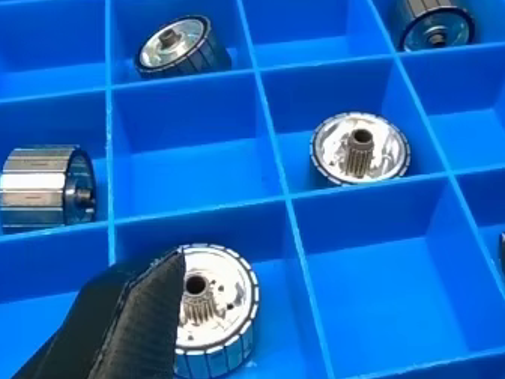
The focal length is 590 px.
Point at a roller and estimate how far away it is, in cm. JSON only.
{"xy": [209, 310], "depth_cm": 16.8}
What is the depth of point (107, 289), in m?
0.081
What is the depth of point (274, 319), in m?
0.187
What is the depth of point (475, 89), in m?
0.234
